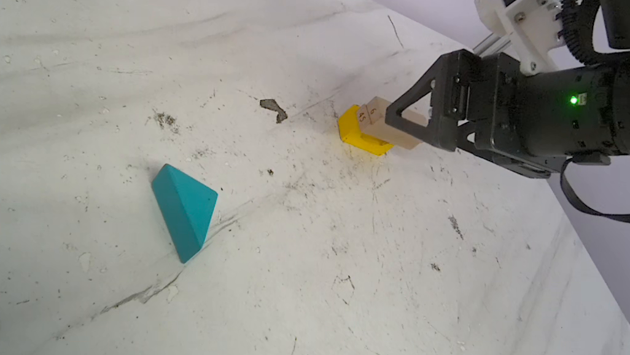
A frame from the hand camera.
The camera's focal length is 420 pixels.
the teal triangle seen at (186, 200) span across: 3.8 centimeters
